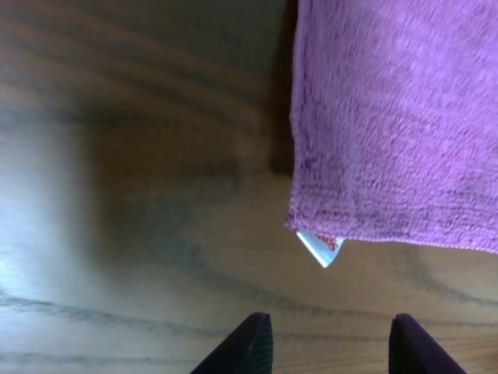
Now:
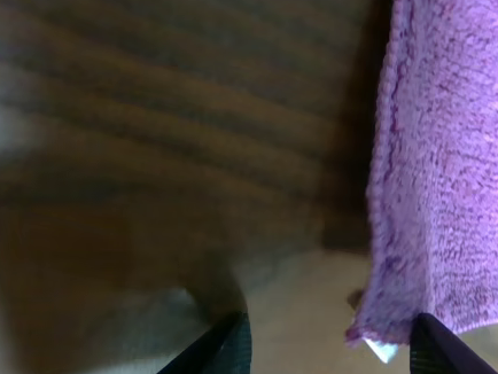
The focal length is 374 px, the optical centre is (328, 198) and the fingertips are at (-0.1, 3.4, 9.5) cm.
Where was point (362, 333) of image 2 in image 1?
[294, 216]
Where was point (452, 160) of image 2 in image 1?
[362, 110]
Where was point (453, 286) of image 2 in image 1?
[377, 209]
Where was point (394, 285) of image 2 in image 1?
[312, 178]
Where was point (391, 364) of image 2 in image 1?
[331, 269]
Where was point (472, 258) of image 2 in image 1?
[392, 190]
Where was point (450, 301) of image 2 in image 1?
[373, 217]
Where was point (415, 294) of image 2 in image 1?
[332, 191]
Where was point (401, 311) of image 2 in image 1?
[321, 201]
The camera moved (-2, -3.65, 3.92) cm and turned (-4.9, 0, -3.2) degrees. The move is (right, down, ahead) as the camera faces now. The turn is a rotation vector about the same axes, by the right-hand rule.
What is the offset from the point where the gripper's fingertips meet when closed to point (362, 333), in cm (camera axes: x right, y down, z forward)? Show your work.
Same point in image 1: (294, 216)
Lens distortion: small
Corrected for the turn = (294, 216) rotated by (4.9, 0, 3.2) degrees = (294, 182)
Parallax in y = 182 - 333 = -151 px
Pixels from centre = 182 - 198 = -16 px
Depth = (focal length * move down - pixels from centre * move ahead) / parallax = (374 * (-3.65) - (-16) * 3.92) / (-151) = (-1365.1 - (-62.72)) / (-151) = -1302.38 / (-151) = 8.6 cm
Right of the camera = (x - centre x) * depth / focal length = (362 - 328) * 8.6 / 374 = 0.8 cm
Down from the camera = (y - centre y) * depth / focal length = (333 - 198) * 8.6 / 374 = 3.1 cm
From the fingertips = (right, down, depth) - fingertips = (0.8, 3.1, 8.6) - (-0.1, 3.4, 9.5) = (0.9, -0.3, -0.9) cm
Between the fingers? yes
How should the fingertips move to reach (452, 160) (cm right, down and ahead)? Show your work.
Same point in image 1: (362, 110)
Lens distortion: small
Corrected for the turn = (362, 110) rotated by (4.9, 0, 3.2) degrees = (369, 78)
Parallax in x = 369 - 452 = -83 px
Pixels from centre = 369 - 328 = 41 px
Depth = (focal length * move right - pixels from centre * move ahead) / parallax = (374 * (-2) - 41 * 3.92) / (-83) = (-748 - 160.72) / (-83) = -908.72 / (-83) = 10.9 cm
Right of the camera = (x - centre x) * depth / focal length = (452 - 328) * 10.9 / 374 = 3.6 cm
Down from the camera = (y - centre y) * depth / focal length = (160 - 198) * 10.9 / 374 = -1.1 cm
From the fingertips = (right, down, depth) - fingertips = (3.6, -1.1, 10.9) - (-0.1, 3.4, 9.5) = (3.7, -4.5, 1.4) cm
Between the fingers? no
